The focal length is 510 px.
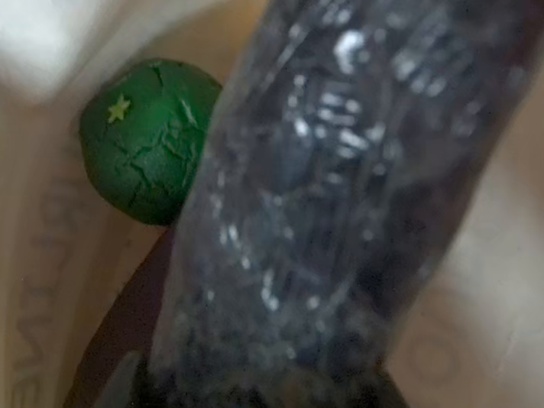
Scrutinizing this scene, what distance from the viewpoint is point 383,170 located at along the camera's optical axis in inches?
2.19

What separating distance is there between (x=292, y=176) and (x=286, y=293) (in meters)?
0.01

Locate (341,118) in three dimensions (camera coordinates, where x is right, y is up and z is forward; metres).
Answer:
(0.007, 0.009, 0.054)

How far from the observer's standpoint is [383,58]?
0.05 meters

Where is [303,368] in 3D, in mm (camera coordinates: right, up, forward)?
(4, -18, 68)

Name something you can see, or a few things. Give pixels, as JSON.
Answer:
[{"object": "round dark green fruit", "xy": [146, 146]}]

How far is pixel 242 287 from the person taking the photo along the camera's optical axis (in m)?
0.07

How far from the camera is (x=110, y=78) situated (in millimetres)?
187

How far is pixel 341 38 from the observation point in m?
0.05

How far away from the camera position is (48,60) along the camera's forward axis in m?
0.16

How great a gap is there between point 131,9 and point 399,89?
0.14 m

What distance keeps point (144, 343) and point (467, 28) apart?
6.81 inches

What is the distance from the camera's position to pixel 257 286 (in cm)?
6.4

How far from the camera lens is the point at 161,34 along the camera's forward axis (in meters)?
0.19
